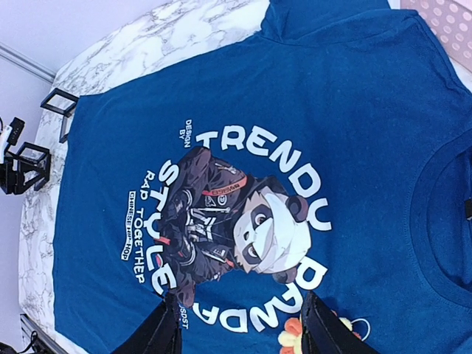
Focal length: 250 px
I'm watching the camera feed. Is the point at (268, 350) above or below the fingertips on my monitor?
below
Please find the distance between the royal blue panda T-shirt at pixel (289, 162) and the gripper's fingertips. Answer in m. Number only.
0.166
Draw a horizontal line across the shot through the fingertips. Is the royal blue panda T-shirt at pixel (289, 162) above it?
yes
